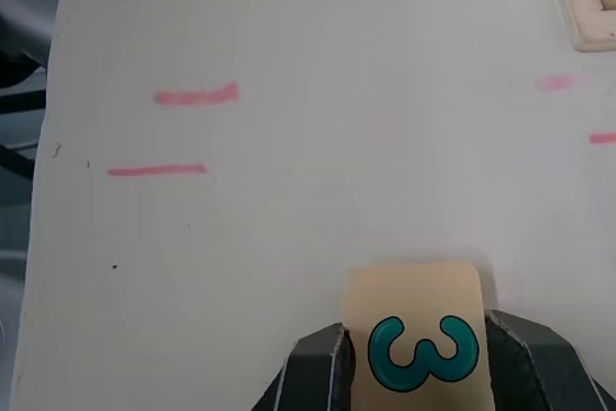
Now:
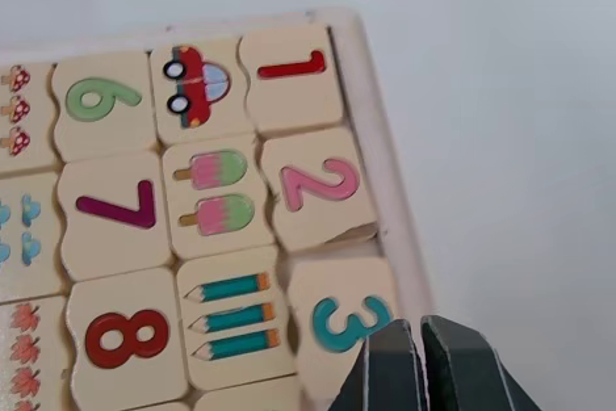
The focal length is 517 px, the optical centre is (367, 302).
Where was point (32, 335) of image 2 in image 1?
out of view
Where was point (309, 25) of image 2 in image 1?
out of view
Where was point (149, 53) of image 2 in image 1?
out of view
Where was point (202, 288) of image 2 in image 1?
out of view
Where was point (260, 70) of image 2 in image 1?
out of view
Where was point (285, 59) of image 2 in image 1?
out of view
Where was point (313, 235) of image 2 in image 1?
out of view
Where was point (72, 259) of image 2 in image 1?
out of view
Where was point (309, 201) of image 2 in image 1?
out of view
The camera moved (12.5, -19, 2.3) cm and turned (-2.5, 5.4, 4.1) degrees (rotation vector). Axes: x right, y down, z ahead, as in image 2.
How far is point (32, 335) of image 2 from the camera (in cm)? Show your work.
Match in image 1: out of view, so can't triangulate
Depth by eye: about 13.0 cm
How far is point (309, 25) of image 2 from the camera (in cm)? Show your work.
Match in image 1: out of view, so can't triangulate
Depth by eye: about 16.2 cm
